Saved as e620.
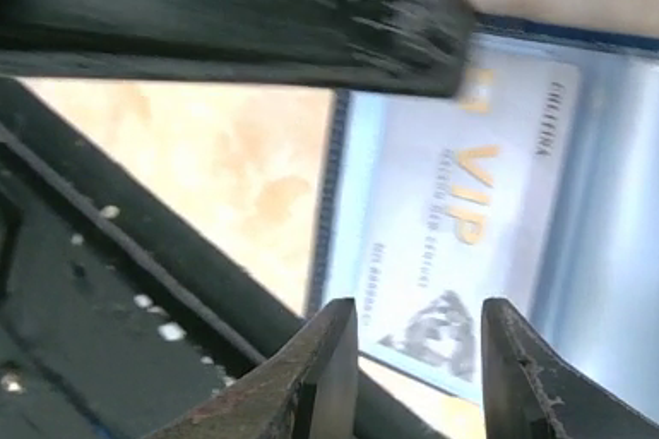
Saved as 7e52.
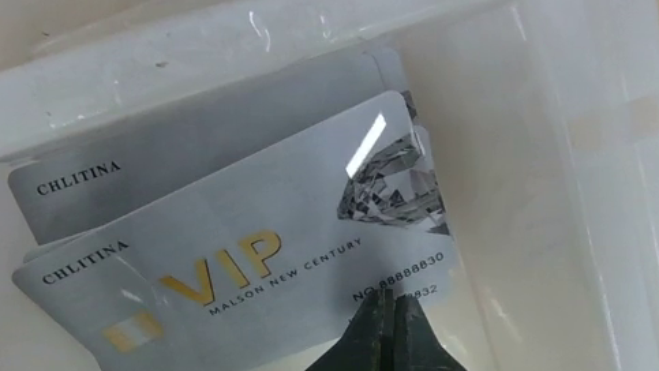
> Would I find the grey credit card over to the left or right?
left
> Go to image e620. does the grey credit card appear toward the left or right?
right
